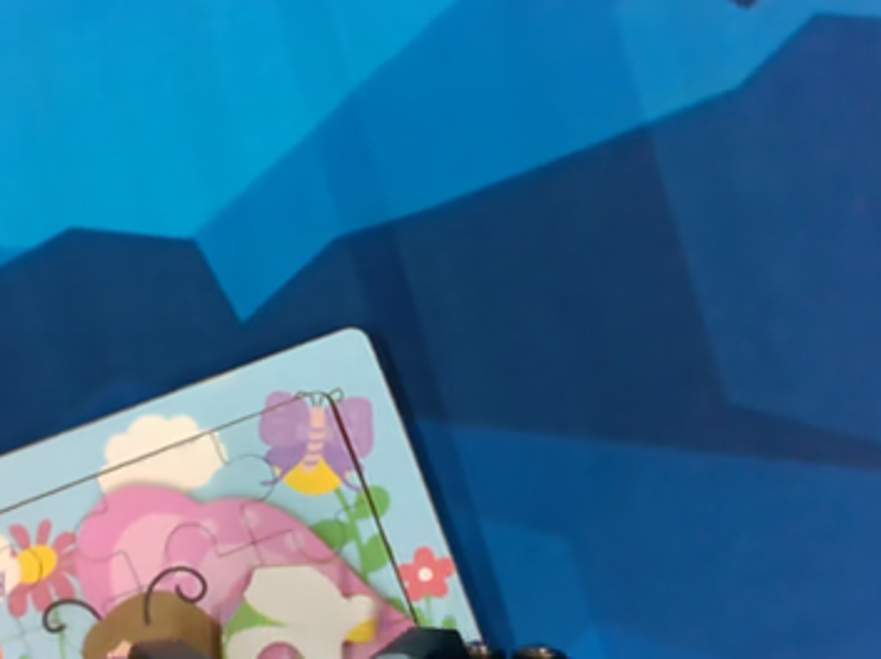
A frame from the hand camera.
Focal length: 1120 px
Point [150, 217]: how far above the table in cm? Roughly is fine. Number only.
0
